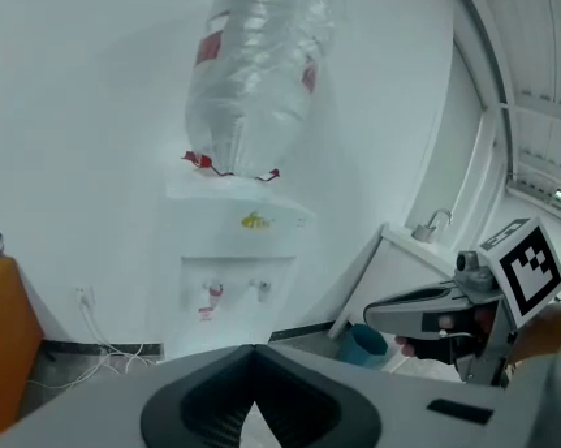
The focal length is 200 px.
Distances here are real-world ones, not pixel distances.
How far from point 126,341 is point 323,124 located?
1160 mm

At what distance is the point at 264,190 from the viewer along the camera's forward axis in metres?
0.406

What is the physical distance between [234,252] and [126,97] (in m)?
0.490

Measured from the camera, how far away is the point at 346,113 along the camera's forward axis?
0.689 meters

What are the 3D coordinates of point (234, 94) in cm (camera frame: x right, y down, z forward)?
(-6.9, -21.6, 29.4)

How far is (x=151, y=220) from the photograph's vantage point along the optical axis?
1.664 feet

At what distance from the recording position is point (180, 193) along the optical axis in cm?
26.8

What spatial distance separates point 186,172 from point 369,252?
1.025m

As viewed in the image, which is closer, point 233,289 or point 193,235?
point 193,235

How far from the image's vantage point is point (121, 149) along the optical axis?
41.0 centimetres

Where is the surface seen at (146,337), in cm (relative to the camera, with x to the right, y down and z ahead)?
(-56.3, 47.7, 62.6)

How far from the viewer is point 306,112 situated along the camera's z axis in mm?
378

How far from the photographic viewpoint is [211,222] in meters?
0.287

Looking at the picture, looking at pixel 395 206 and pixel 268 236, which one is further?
pixel 395 206

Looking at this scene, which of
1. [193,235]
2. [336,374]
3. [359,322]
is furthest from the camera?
[359,322]

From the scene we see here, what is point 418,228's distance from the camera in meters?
1.189

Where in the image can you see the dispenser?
[234, 259]

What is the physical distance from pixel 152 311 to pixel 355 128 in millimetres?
1059
